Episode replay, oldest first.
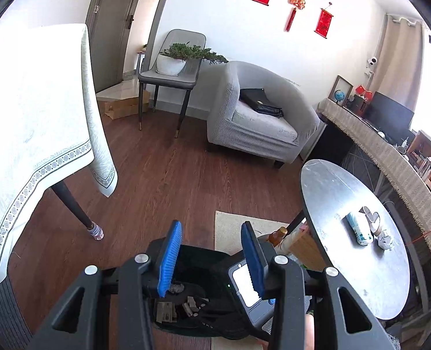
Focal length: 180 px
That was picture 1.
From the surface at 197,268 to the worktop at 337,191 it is 45.1 cm.
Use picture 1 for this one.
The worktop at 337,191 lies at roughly 35.3 cm from the camera.
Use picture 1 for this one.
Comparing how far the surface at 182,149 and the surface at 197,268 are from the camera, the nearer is the surface at 197,268.
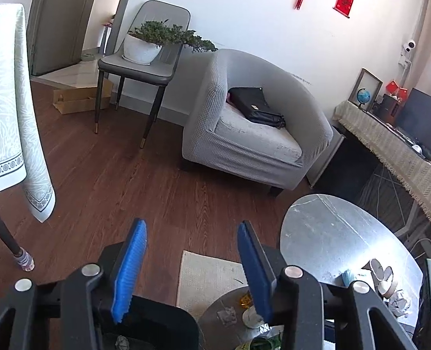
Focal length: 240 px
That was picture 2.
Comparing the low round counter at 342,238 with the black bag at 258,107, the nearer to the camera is the low round counter.
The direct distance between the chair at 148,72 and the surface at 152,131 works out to 48.2 cm.
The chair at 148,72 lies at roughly 110.8 cm from the camera.
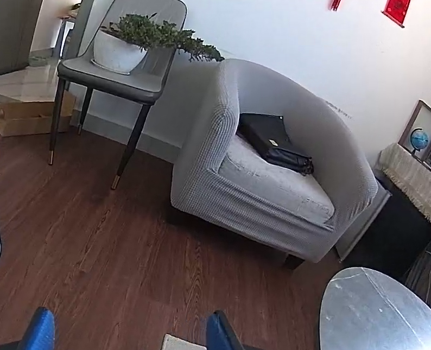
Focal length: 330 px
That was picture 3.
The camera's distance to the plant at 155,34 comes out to 114.2 cm.
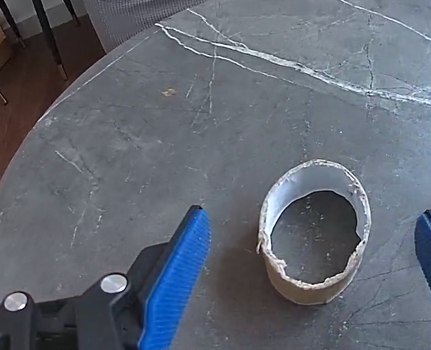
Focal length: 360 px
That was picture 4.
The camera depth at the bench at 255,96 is 20.4 cm.
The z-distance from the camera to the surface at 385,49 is 20.5 cm.
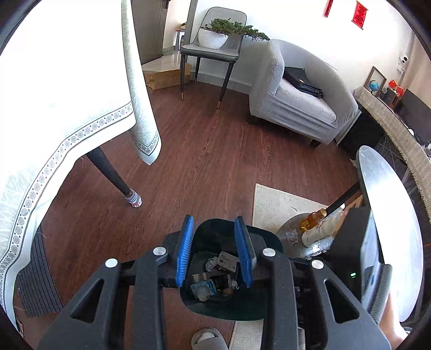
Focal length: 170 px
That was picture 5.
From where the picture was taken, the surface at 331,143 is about 130.7 cm away.
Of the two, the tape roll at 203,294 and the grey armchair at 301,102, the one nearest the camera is the tape roll.
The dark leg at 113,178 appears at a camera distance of 44.4 cm.
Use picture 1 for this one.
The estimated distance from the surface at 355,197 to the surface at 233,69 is 105.5 cm.
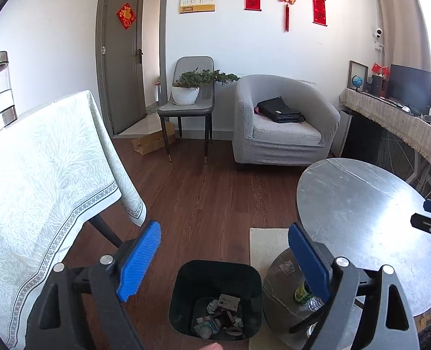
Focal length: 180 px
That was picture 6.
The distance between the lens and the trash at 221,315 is 50.3 cm.
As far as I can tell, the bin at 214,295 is 59.3 cm from the camera.
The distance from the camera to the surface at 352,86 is 127.3 cm.
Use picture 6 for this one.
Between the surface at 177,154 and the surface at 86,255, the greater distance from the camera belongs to the surface at 177,154.
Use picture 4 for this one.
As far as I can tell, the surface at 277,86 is 20.4 cm from the camera.
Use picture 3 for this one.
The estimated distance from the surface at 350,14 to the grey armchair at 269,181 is 105.3 cm.
